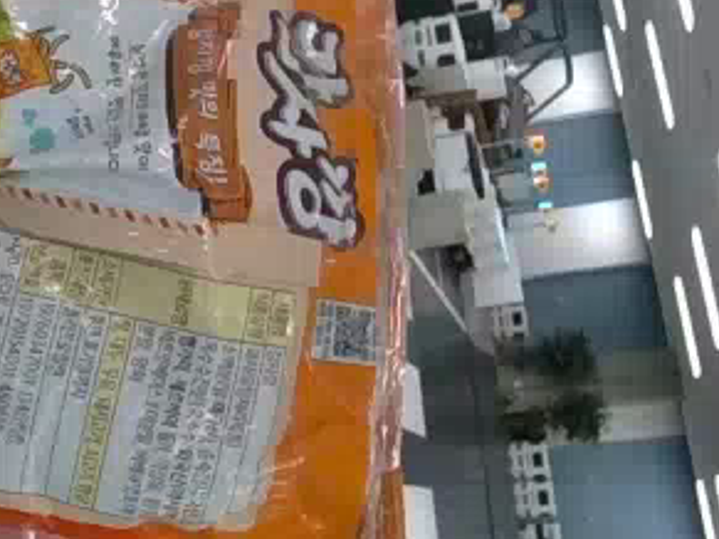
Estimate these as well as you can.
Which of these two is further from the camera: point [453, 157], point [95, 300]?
point [453, 157]
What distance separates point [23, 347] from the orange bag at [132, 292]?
around 0.020 meters
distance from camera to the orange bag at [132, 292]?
around 0.162 meters
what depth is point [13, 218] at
around 0.157 meters
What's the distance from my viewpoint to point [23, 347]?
around 0.159 meters
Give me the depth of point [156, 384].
around 0.163 meters
